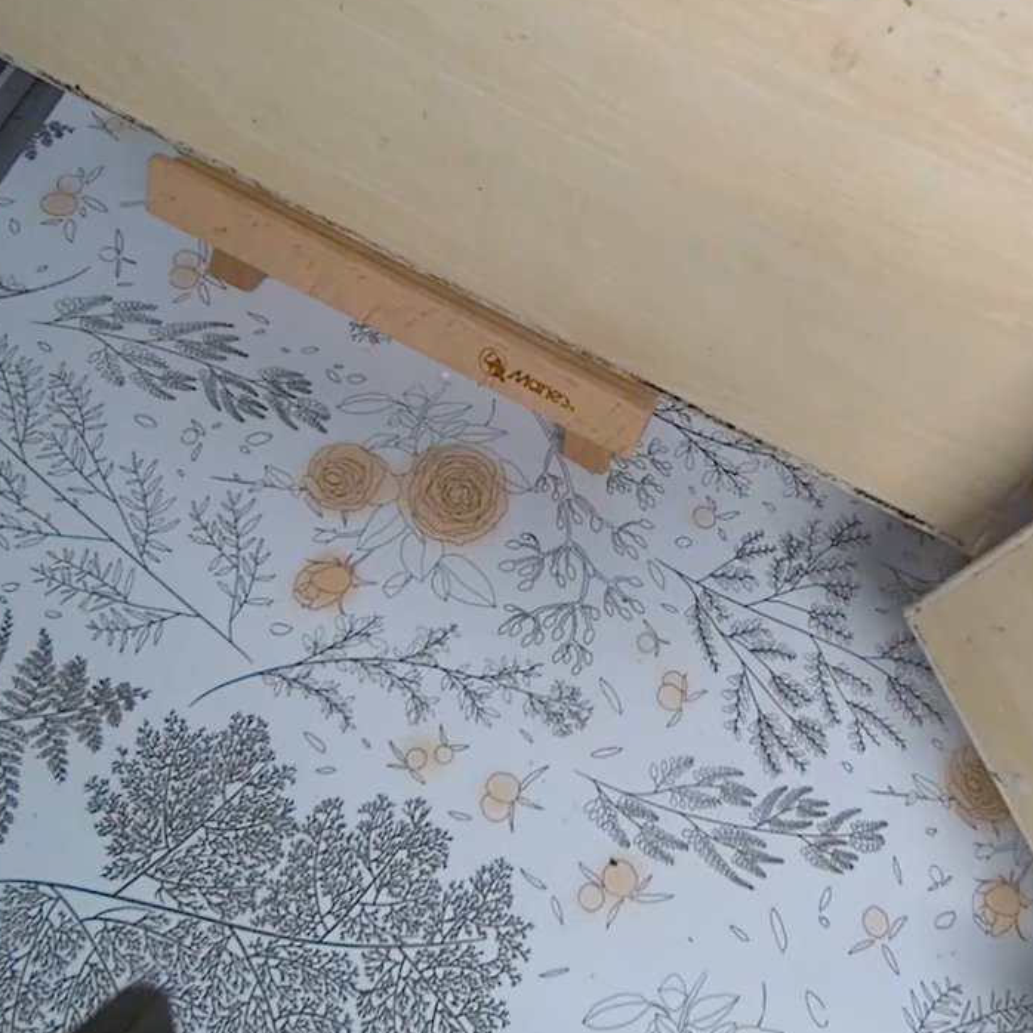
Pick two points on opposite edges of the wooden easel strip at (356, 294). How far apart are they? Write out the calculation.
Real size ~ 19.0 cm
Opposite edges: (147, 188), (638, 437)
Size in the image = sqrt((638 - 147)**2 + (437 - 188)**2) = 551 px
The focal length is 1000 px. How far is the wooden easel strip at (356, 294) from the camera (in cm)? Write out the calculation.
Depth = focal length * real size / size in the image = 1000 * 19.0 / 551 = 34.5 cm
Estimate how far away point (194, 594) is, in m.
0.343
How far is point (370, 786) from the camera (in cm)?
32.8
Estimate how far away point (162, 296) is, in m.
0.390
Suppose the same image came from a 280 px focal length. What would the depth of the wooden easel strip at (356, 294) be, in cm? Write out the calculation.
Depth = focal length * real size / size in the image = 280 * 19.0 / 551 = 9.7 cm
